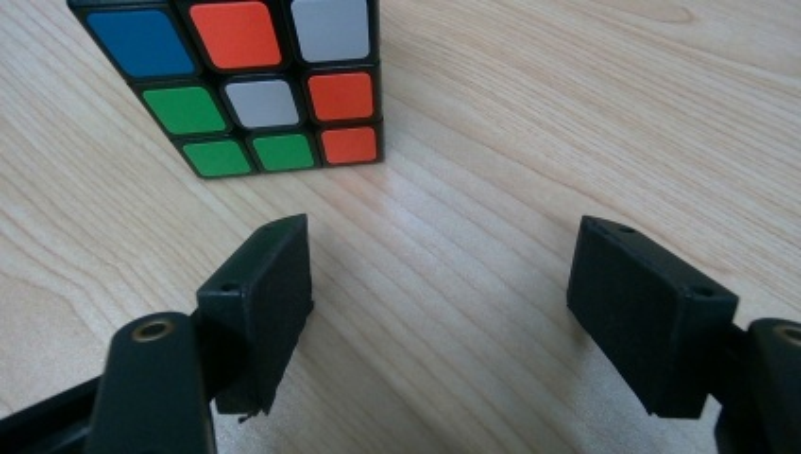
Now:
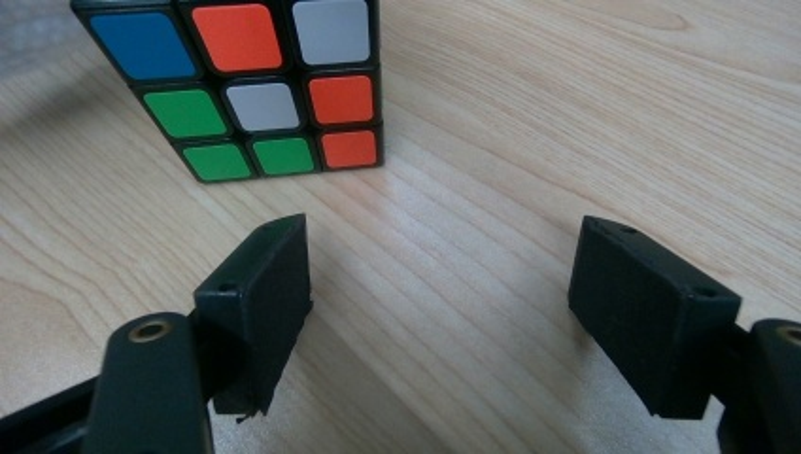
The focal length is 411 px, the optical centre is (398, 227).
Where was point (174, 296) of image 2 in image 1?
[176, 291]
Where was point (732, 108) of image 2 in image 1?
[735, 104]
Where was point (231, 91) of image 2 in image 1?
[230, 88]
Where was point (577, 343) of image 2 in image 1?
[575, 341]
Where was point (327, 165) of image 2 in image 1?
[327, 161]
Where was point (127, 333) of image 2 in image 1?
[130, 333]
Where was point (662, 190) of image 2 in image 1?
[663, 187]
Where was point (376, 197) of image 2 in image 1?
[377, 193]
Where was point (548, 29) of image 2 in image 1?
[551, 22]
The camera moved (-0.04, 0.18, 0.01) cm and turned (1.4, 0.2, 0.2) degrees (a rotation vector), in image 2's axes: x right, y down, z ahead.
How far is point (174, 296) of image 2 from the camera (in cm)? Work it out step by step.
Same point in image 1: (176, 291)
Lens distortion: small
With the camera's turn undone = (176, 291) rotated by (-1.4, -0.2, -0.2) degrees = (173, 302)
Parallax in y = 302 - 296 = 6 px, too small to triangulate
Estimated depth: about 10.5 cm
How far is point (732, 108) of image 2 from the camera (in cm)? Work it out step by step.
Same point in image 1: (735, 104)
Lens distortion: small
With the camera's turn undone = (735, 104) rotated by (-1.4, -0.2, -0.2) degrees = (730, 114)
Parallax in y = 114 - 108 = 6 px, too small to triangulate
Estimated depth: about 13.6 cm
